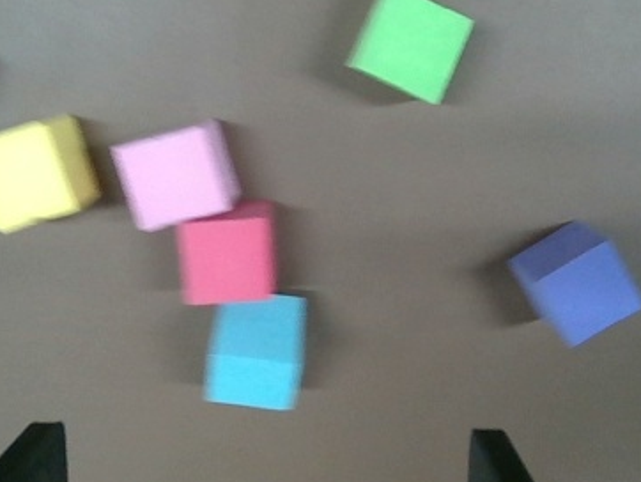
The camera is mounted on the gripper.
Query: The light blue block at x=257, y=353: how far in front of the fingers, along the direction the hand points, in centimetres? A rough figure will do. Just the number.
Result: 31
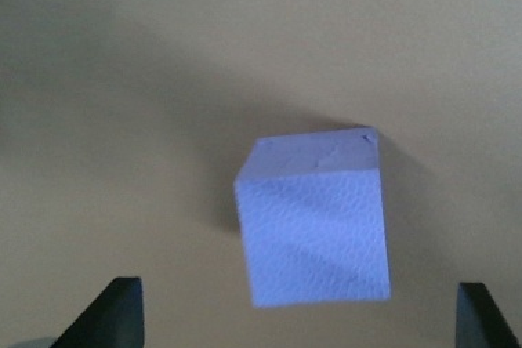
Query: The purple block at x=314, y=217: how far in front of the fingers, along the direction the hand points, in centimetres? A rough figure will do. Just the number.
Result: 5
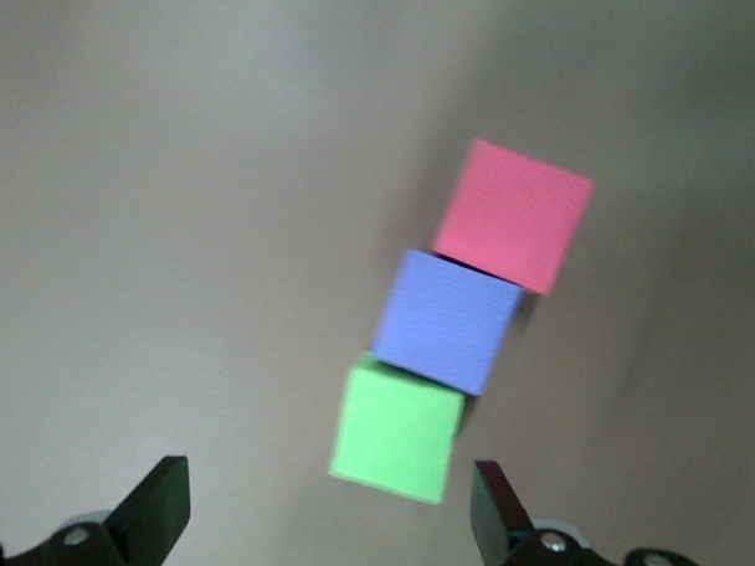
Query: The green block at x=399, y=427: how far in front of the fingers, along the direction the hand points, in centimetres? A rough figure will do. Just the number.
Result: 9
